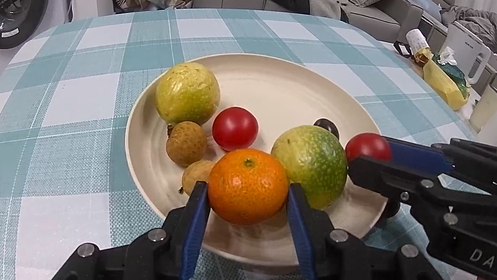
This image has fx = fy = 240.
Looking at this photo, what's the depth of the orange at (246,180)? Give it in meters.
0.104
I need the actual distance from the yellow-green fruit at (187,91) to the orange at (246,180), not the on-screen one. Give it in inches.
3.1
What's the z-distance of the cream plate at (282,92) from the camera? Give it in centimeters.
23.6
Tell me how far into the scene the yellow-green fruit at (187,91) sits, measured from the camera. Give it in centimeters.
15.5
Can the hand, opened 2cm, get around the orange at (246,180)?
nope
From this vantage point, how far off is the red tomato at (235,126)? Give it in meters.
0.162
